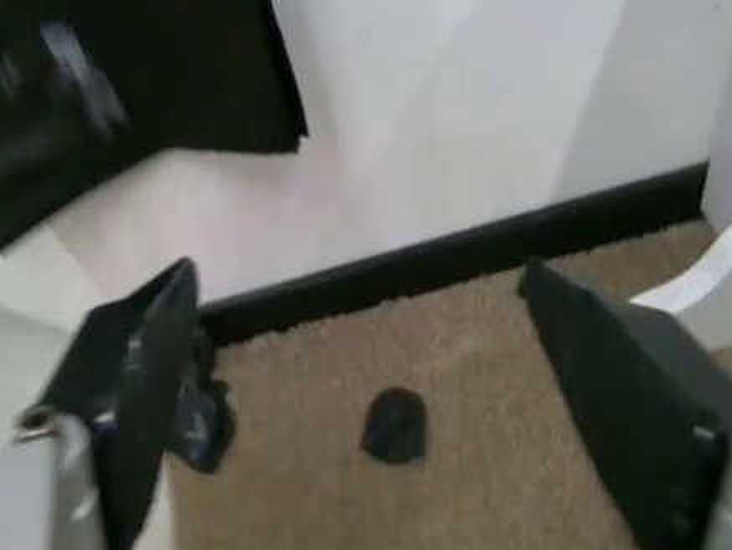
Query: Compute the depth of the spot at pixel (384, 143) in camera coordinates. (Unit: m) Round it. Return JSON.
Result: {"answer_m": 0.50}
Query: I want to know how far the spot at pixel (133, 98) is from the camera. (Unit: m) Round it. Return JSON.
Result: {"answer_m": 0.42}
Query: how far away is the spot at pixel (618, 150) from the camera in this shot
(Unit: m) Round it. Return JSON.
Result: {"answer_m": 0.54}
